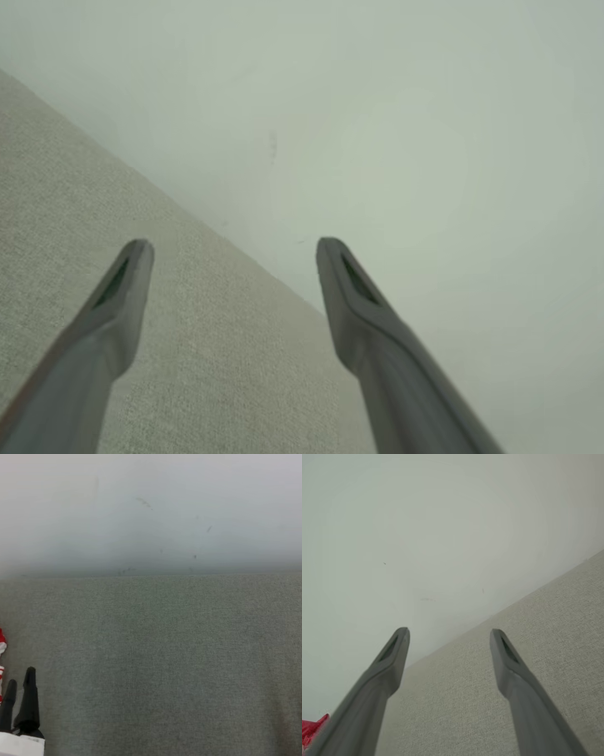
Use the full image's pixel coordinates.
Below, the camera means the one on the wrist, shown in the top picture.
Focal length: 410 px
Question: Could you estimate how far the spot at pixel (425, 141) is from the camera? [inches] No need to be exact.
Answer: 25 in

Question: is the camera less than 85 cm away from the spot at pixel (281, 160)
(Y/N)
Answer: Y

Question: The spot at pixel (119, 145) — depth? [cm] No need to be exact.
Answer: 54 cm

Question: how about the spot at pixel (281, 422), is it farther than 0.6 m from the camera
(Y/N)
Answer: N

